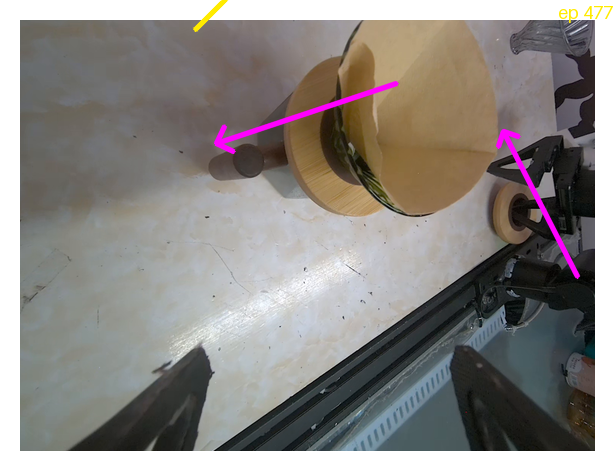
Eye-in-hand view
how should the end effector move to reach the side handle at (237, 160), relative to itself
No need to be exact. Left by 5 cm, then up by 5 cm, then forward by 9 cm.
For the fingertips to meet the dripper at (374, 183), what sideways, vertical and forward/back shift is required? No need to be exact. Right by 2 cm, then up by 5 cm, then forward by 5 cm.
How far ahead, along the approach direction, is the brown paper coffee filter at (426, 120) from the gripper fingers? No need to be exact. 11 cm.
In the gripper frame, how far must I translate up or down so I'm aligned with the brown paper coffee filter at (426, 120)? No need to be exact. Up by 7 cm.
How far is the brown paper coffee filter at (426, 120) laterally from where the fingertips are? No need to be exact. Right by 6 cm.
